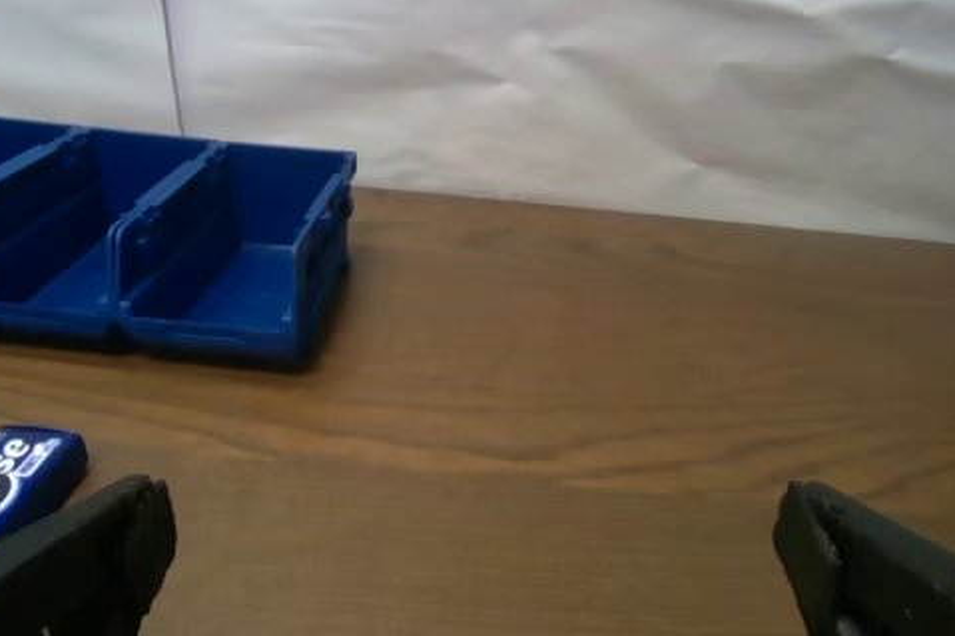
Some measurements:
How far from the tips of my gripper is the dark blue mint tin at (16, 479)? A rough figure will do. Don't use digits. twenty-five centimetres
